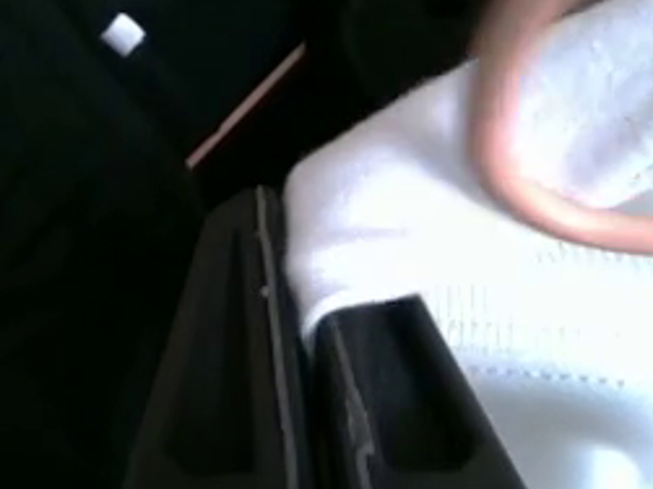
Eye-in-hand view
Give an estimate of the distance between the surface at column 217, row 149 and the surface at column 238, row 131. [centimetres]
About 1.1 cm, straight-line.
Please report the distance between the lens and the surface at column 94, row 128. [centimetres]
Roughly 23.3 cm from the viewpoint.
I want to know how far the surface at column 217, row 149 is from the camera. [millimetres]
It's about 335 mm away.
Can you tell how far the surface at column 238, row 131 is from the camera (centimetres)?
Somewhere near 33.7 cm.
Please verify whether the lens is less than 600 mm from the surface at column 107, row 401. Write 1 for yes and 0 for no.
1
